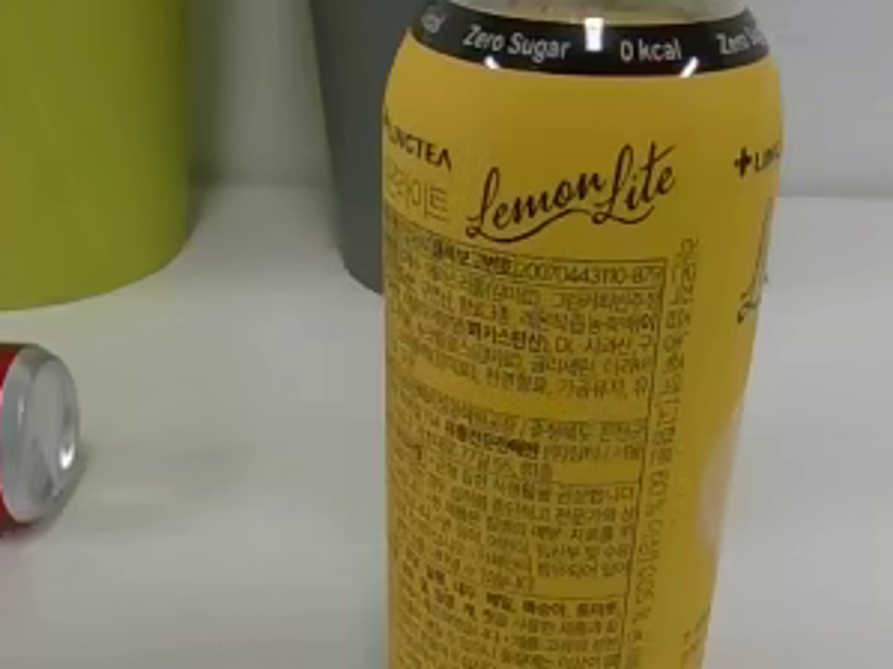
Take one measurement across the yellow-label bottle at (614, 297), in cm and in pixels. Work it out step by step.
Real size: about 5.9 cm
Edges: (386, 297), (757, 297)
Size in pixels = 757 - 386 = 371 px
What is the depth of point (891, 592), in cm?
33.4
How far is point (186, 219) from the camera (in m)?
0.559
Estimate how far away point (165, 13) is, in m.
0.488
